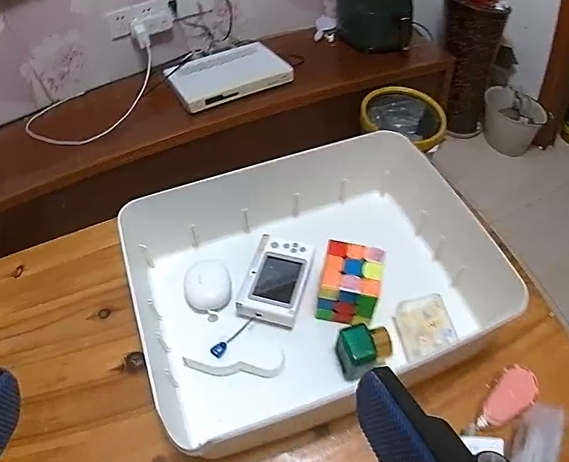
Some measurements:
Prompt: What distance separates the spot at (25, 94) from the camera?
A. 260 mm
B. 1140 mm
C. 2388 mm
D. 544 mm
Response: B.

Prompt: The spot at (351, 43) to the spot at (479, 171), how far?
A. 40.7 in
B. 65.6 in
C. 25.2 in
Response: C.

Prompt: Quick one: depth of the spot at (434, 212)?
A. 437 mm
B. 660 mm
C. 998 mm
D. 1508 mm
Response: A.

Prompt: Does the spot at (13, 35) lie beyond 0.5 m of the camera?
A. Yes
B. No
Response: A.

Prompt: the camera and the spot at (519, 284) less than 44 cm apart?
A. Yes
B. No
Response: A.

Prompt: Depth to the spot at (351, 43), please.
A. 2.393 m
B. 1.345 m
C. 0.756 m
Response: B.

